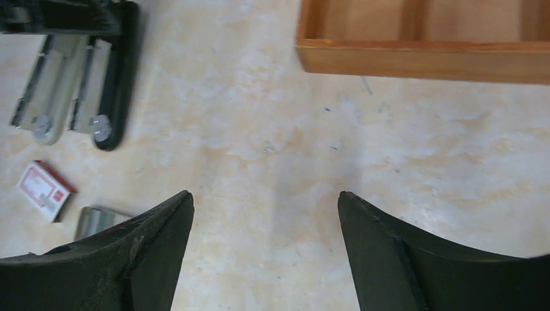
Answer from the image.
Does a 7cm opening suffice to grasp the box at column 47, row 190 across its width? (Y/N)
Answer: Y
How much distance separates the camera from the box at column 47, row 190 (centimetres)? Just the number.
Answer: 30.5
